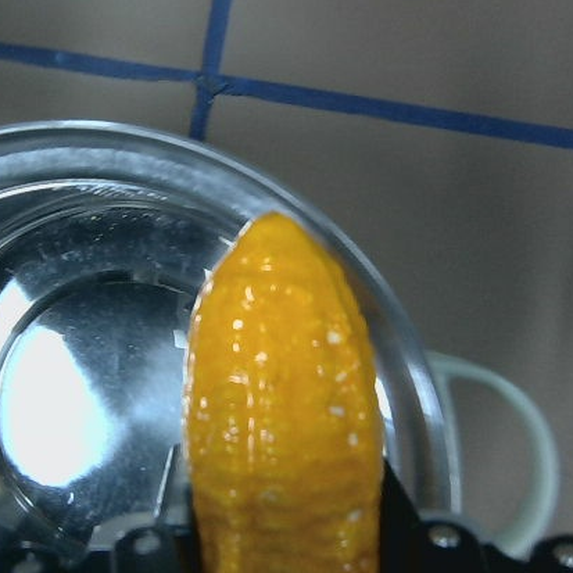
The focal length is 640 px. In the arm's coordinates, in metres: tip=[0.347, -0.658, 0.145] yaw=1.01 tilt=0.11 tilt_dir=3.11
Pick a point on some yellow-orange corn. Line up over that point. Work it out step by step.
Yellow-orange corn: pixel (282, 409)
Where the gripper would land: (276, 487)
Gap right in the picture ≈ 0.001 m
Gap up in the picture ≈ 0.030 m
Picture right, in the arm's axes = (cos(yaw), sin(yaw)) = (cos(1.01), sin(1.01)) = (0.532, 0.847)
Picture up, in the arm's axes = (-sin(yaw), cos(yaw)) = (-0.847, 0.532)
Move = gap right × picture right + gap up × picture up = 0.001 × (0.532, 0.847) + 0.030 × (-0.847, 0.532) = (-0.025, 0.017) m
Goal = tip + move = (0.347, -0.658) + (-0.025, 0.017) = (0.322, -0.641) m
Distance to move = √((-0.025)² + 0.017²) = 0.030 m
Lined up already (within 0.02 m)? 0.030 ≥ 0.02, so no
